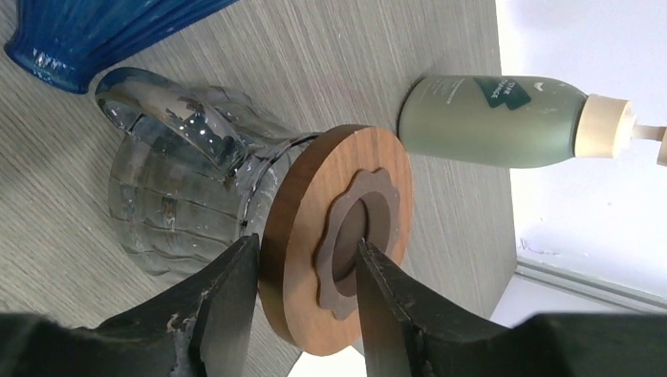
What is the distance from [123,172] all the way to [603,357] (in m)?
0.196

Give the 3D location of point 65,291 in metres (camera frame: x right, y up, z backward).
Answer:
(-0.131, -0.051, -0.193)

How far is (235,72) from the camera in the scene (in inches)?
9.63

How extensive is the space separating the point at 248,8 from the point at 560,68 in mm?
433

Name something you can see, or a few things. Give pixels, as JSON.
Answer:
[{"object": "glass dripper", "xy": [183, 190]}]

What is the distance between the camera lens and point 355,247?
0.167m

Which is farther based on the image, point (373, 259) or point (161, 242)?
point (161, 242)

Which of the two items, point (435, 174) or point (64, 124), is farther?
point (435, 174)

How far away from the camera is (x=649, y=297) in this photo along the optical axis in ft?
2.228

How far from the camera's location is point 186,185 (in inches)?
6.65

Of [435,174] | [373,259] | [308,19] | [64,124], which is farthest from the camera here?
[435,174]

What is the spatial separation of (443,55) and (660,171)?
1.128 feet

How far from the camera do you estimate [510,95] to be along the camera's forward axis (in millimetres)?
328

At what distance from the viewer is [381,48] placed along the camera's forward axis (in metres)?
0.347

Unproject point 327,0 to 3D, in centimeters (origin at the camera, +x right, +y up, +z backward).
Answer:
(-0.5, 13.1, -29.0)

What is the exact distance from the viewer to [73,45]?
15.1 cm

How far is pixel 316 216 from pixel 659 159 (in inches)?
10.29

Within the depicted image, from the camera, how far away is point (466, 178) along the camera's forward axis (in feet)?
1.736
